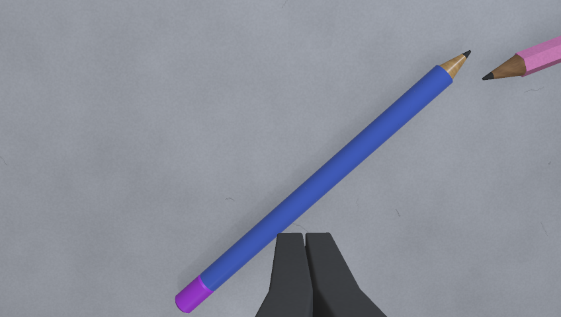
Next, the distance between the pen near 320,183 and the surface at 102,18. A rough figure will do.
Roughly 4 inches in a straight line.
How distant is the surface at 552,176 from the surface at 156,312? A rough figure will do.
I get 6 inches.
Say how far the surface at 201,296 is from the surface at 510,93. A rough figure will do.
They're about 5 inches apart.
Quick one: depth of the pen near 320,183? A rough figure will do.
Depth: 6 inches.
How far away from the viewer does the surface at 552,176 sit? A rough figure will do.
About 7 inches from the camera.
